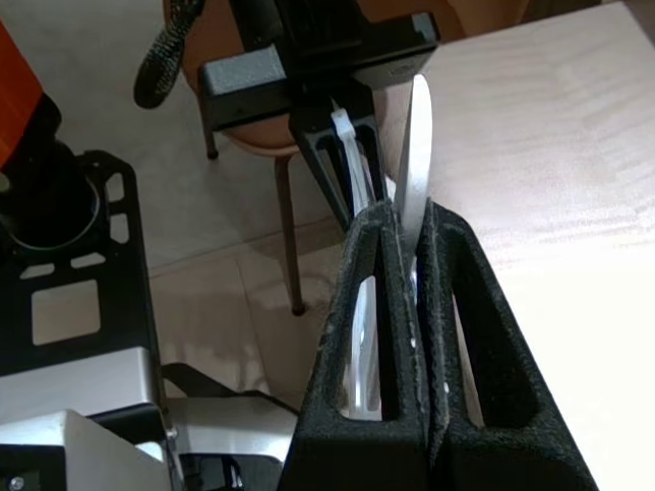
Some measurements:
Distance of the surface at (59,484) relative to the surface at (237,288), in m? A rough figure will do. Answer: Estimated: 0.92 meters.
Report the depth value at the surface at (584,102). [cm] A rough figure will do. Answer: Its depth is about 46 centimeters.
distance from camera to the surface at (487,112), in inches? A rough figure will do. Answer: I'd say 18 inches.
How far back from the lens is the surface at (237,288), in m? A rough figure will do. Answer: Roughly 1.23 meters.
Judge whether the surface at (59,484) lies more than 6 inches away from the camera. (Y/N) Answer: Y
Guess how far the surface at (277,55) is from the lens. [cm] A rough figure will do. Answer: Its depth is about 31 centimeters.
